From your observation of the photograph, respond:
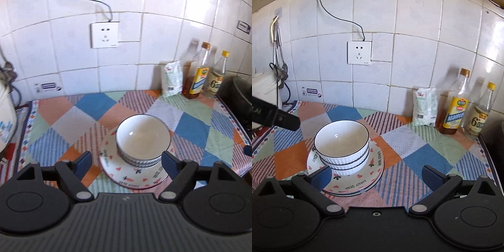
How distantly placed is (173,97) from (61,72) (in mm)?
477

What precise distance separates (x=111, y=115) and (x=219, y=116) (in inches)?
18.42

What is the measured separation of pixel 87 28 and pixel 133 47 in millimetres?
176

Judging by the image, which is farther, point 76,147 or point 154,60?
point 154,60

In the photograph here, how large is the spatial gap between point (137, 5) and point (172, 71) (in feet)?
0.959

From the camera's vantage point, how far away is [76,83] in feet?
1.754

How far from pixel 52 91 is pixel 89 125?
23.4 centimetres

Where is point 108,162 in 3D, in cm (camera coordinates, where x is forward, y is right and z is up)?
(37.1, -4.5, -9.6)

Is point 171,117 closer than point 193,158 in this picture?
No

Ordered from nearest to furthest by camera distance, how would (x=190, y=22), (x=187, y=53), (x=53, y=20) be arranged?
(x=53, y=20) → (x=190, y=22) → (x=187, y=53)

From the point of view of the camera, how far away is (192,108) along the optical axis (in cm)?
56.8

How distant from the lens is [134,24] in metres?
0.391

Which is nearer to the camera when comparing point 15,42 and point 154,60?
point 15,42

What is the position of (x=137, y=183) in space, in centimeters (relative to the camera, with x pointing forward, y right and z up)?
(33.8, 2.8, -14.3)

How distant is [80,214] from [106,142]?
35.4 cm

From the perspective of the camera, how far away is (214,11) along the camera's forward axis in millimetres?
346

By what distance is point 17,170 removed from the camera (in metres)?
0.354

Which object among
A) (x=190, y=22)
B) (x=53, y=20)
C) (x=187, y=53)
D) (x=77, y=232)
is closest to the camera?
(x=77, y=232)

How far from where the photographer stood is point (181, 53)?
1.642 feet

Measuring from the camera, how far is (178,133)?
1.578 ft

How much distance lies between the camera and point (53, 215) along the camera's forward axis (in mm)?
45

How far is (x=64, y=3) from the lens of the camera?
11.21 inches

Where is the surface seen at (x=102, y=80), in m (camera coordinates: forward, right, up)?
(0.550, -0.093, 0.180)
